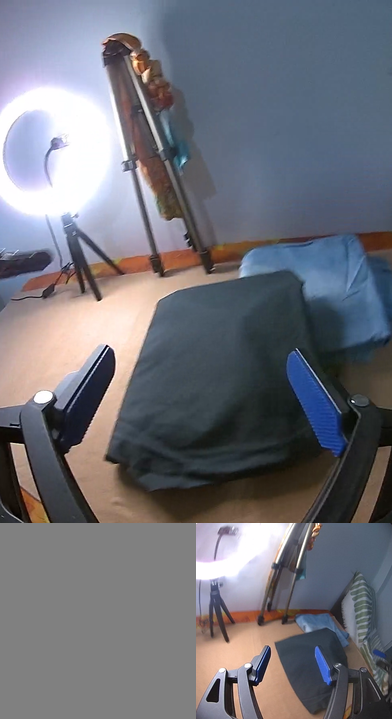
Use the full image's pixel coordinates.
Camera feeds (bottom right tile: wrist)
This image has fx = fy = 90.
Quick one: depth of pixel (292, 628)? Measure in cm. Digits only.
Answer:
40.5
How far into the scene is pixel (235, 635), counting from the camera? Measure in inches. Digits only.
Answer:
11.2
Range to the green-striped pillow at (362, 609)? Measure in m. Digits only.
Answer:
0.487
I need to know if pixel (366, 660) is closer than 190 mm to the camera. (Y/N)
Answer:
N
